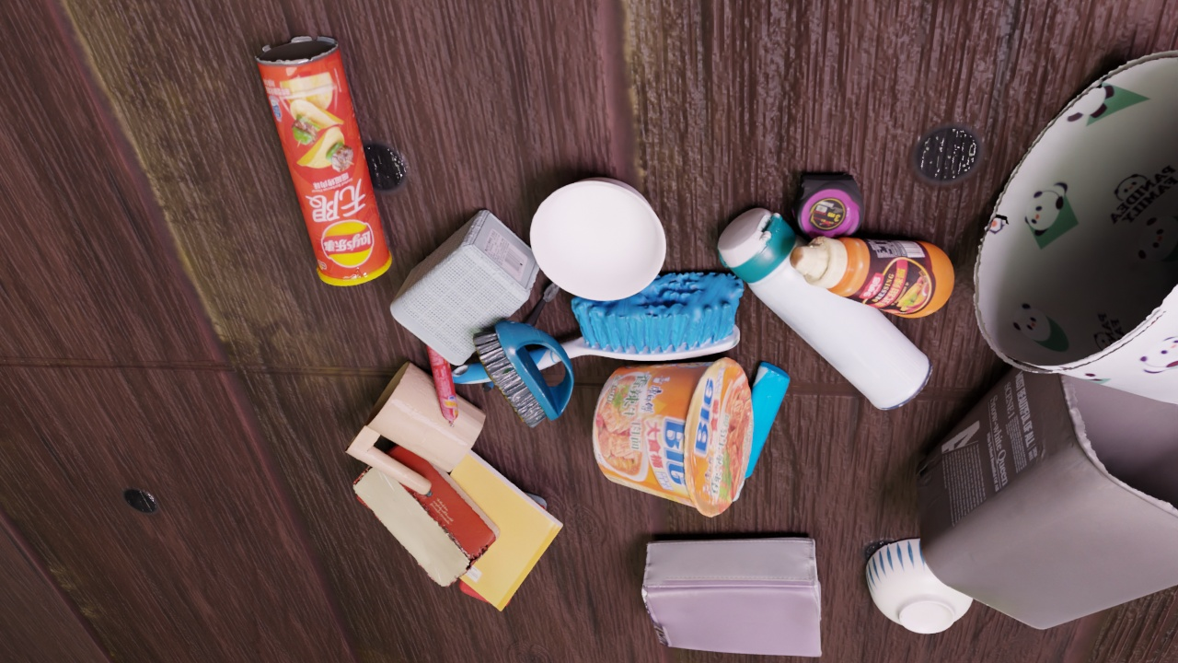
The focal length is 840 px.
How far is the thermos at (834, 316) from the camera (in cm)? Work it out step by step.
Edges: (731, 220), (914, 396)
Real size across the line of sight ≈ 22.9 cm
Size in pixels = √((914 - 731)² + (396 - 220)²) = 254 px
Distance = focal length · real size / size in pixels = 840 · 22.9 / 254 = 75.7 cm
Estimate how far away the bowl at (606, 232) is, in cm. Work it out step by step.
Edges: (529, 241), (666, 241)
Real size across the line of sight ≈ 12.2 cm
Size in pixels = 666 - 529 = 137 px
Distance = focal length · real size / size in pixels = 840 · 12.2 / 137 = 74.8 cm
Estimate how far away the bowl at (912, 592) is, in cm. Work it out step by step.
Edges: (876, 549), (946, 629)
Real size across the line of sight ≈ 12.1 cm
Size in pixels = √((946 - 876)² + (629 - 549)²) = 106 px
Distance = focal length · real size / size in pixels = 840 · 12.1 / 106 = 95.9 cm
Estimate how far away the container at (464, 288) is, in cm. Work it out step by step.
Edges: (417, 338), (520, 238)
Real size across the line of sight ≈ 13.6 cm
Size in pixels = √((520 - 417)² + (338 - 238)²) = 144 px
Distance = focal length · real size / size in pixels = 840 · 13.6 / 144 = 79.3 cm
